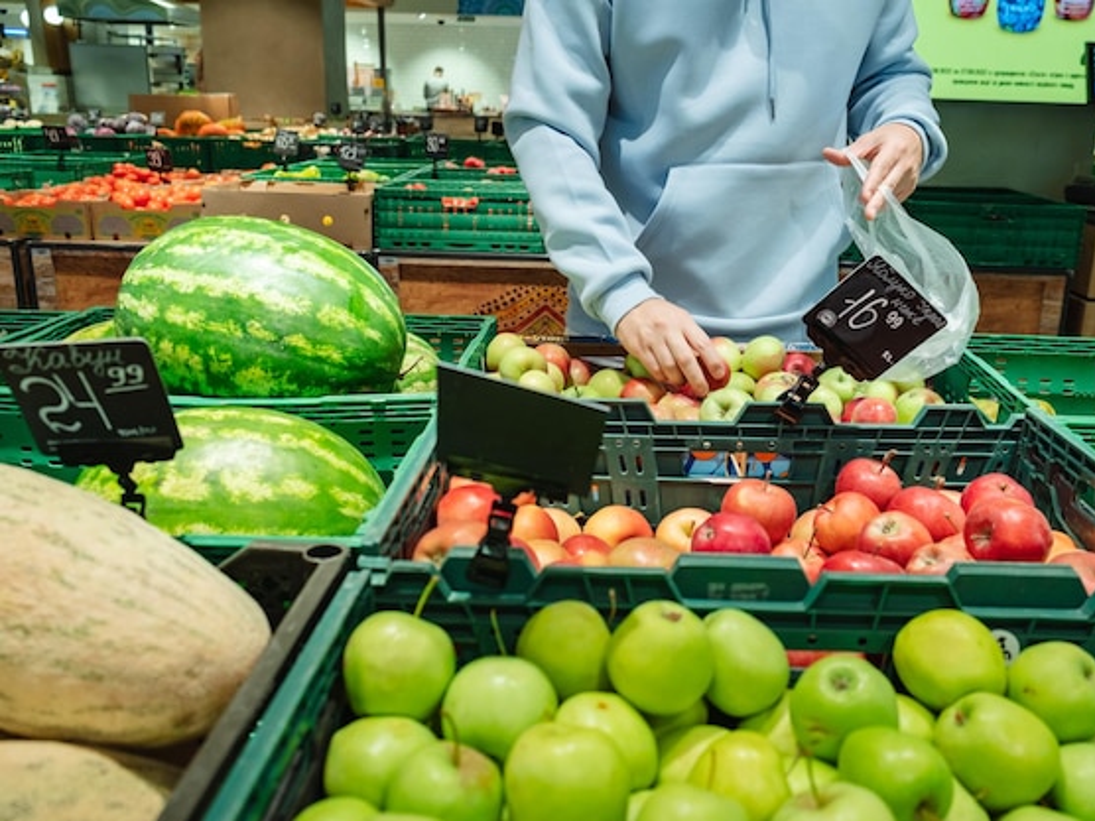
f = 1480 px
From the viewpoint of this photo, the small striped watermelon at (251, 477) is 1.23 metres away.
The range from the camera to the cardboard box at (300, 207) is 2.75 metres.
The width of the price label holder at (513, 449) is 0.11 metres.
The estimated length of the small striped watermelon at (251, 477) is 0.25 metres.
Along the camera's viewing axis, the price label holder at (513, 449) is 1.02 metres out.
